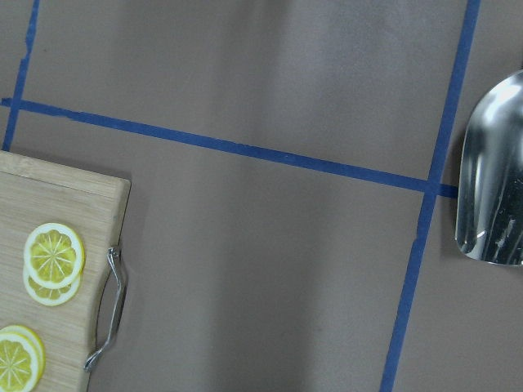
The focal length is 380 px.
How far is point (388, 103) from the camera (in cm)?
31.9
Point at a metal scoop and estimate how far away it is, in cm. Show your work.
Position in the image: (489, 224)
Edge pixels: (489, 91), (489, 261)
Apparent size = 261 - 91 = 170 px
Real size ≈ 13.0 cm
Distance = focal length × real size / apparent size = 380 × 13.0 / 170 = 29.1 cm
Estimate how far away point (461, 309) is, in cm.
30.7
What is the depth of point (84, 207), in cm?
34.2
